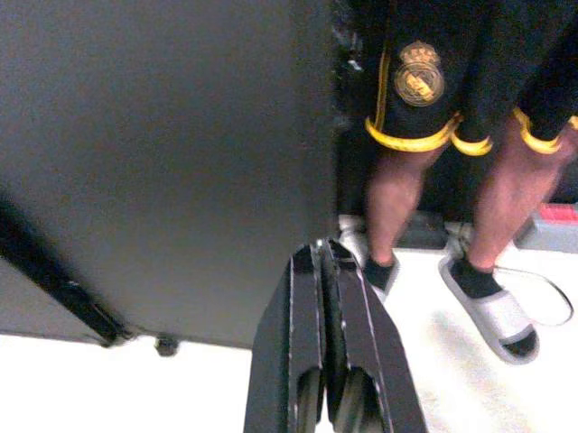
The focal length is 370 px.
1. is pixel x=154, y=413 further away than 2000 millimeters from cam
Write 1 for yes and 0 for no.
0
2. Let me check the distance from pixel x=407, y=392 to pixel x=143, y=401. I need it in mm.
903 millimeters
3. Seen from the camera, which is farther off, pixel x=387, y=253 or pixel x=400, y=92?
pixel x=387, y=253
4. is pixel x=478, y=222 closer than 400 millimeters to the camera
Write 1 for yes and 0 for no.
0
